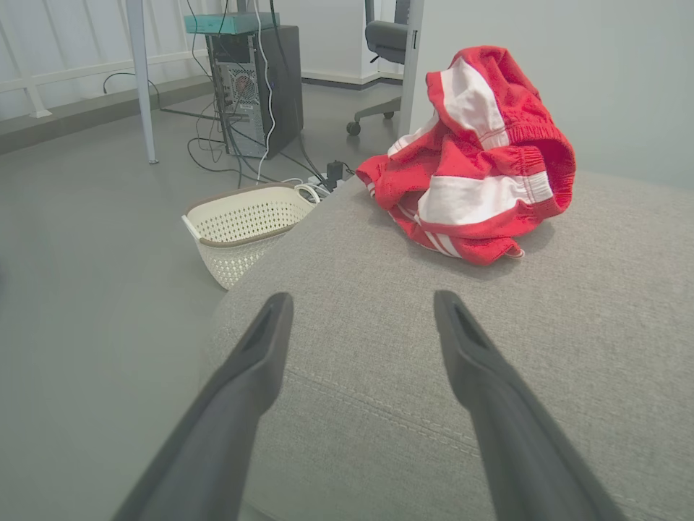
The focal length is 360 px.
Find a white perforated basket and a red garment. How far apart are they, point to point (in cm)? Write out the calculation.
White perforated basket: at (239, 221), depth: about 92.0 cm
Red garment: at (470, 179), depth: about 26.0 cm
Offset across the image: about 41.7 cm
Depth offset = 92.0 - 26.0 = 66.0 cm
Straight-line distance = sqrt(offset across the image^2 + depth offset^2) = sqrt(41.7^2 + 66.0^2) = 78.1 cm
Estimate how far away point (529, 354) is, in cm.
23.2
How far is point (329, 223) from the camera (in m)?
0.367
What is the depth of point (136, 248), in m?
0.920
